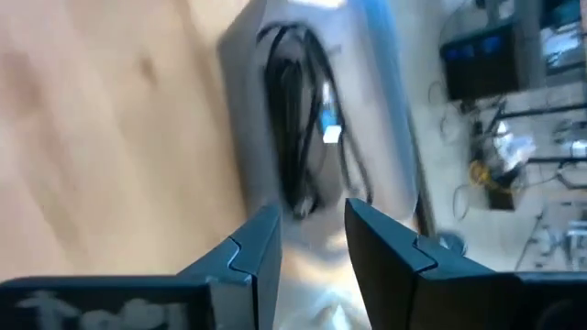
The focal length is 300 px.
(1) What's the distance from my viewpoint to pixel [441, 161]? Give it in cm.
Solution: The camera is 241.0 centimetres from pixel [441, 161].
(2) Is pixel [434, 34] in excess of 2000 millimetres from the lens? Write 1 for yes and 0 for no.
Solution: 1
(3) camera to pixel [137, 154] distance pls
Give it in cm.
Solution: The camera is 20.2 centimetres from pixel [137, 154].
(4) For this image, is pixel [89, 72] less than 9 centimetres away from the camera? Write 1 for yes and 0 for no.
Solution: 0
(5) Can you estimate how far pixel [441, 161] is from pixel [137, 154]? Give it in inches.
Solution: About 101.0 inches, straight-line.
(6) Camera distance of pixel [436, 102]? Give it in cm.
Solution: That's 239.0 centimetres.
